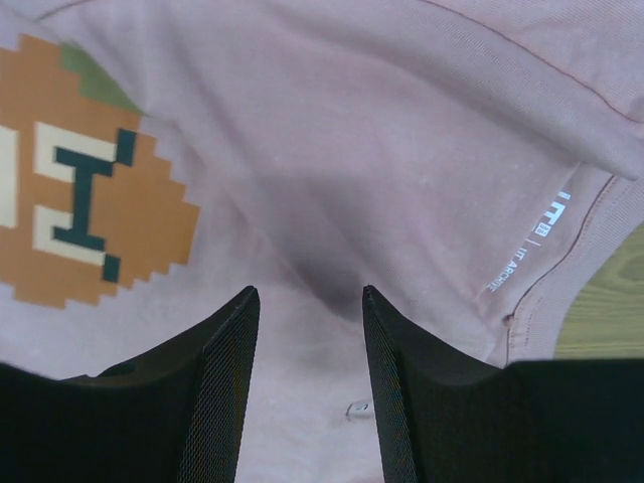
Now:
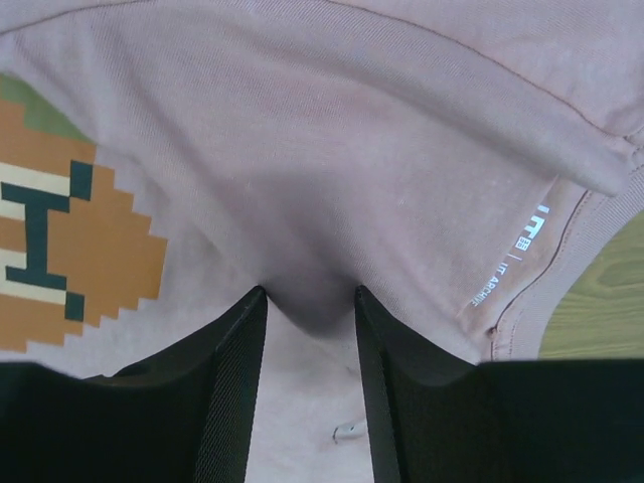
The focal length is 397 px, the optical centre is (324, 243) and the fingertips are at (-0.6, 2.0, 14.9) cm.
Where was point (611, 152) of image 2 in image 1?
[635, 138]
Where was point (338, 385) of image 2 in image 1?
[355, 362]
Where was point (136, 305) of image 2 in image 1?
[167, 270]
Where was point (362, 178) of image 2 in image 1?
[386, 156]
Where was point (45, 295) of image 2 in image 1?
[85, 255]
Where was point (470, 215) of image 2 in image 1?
[490, 198]
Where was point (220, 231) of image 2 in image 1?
[251, 203]
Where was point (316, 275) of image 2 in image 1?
[337, 250]
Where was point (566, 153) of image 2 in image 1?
[586, 133]
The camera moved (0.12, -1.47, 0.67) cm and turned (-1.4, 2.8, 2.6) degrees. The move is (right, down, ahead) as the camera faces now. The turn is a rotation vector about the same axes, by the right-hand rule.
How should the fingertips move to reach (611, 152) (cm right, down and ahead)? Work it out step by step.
In image 1: (635, 138)
Lens distortion: small
Corrected for the turn = (635, 138) rotated by (1.4, -2.8, -2.6) degrees = (602, 118)
Disparity in y = 118 - 152 = -34 px
Pixels from centre = 118 - 243 = -125 px
Depth = (focal length * move down - pixels from centre * move ahead) / disparity = (397 * (-1.47) - (-125) * 0.67) / (-34) = (-583.59 - (-83.75)) / (-34) = -499.84 / (-34) = 14.7 cm
Right of the camera: about 10.8 cm
Down from the camera: about -3.4 cm
Offset = (right, down, depth) - fingertips = (10.8, -3.4, 14.7) - (-0.6, 2.0, 14.9) = (11.4, -5.4, -0.2) cm
Between the fingers? no
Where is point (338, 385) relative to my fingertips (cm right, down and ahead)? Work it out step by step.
In image 1: (355, 362)
Lens distortion: small
Corrected for the turn = (355, 362) rotated by (1.4, -2.8, -2.6) degrees = (340, 350)
Disparity in y = 350 - 385 = -35 px
Pixels from centre = 350 - 243 = 107 px
Depth = (focal length * move down - pixels from centre * move ahead) / disparity = (397 * (-1.47) - 107 * 0.67) / (-35) = (-583.59 - 71.69) / (-35) = -655.28 / (-35) = 18.7 cm
Right of the camera = (x - centre x) * depth / focal length = (338 - 324) * 18.7 / 397 = 0.7 cm
Down from the camera = (y - centre y) * depth / focal length = (385 - 243) * 18.7 / 397 = 6.7 cm
Offset = (right, down, depth) - fingertips = (0.7, 6.7, 18.7) - (-0.6, 2.0, 14.9) = (1.3, 4.7, 3.8) cm
Between the fingers? no
